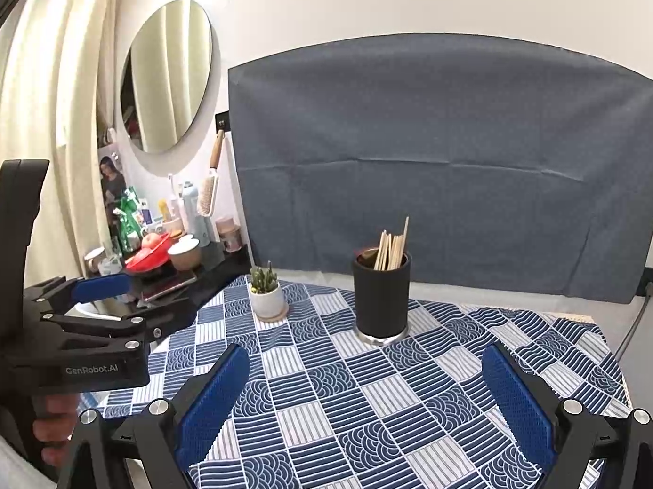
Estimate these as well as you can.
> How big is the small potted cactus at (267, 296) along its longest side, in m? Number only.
0.124
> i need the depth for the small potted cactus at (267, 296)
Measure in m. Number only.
0.603
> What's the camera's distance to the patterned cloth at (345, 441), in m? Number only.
0.367
